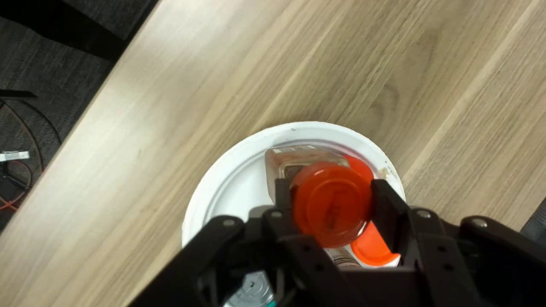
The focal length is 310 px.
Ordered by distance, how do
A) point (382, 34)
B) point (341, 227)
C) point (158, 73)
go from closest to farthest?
point (341, 227)
point (158, 73)
point (382, 34)

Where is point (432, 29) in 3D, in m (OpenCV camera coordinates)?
(0.153, -0.122, 0.303)

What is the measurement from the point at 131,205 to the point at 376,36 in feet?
0.898

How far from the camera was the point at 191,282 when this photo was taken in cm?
8.8

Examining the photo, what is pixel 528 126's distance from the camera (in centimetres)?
34.4

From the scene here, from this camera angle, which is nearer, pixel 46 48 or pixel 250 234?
pixel 250 234

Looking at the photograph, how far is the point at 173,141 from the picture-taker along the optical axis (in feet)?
0.910

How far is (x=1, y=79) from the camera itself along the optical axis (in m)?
1.166

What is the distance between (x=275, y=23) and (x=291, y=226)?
0.215 m

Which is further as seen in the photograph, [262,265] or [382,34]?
[382,34]

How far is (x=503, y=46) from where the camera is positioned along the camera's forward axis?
1.052 ft

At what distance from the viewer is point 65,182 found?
0.267 m

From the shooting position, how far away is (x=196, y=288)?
0.086 m

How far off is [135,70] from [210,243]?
0.210m

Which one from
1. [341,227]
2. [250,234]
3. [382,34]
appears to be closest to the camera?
[250,234]

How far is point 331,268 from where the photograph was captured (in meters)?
0.087

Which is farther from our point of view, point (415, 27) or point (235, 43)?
point (415, 27)

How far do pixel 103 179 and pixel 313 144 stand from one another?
7.38 inches

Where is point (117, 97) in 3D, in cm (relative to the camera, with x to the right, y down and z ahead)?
(-13.2, -4.9, 26.3)

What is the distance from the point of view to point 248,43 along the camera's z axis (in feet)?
0.901

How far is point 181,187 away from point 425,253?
0.760ft

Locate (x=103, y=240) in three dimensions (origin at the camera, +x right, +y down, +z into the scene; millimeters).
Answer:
(-154, 77, 281)
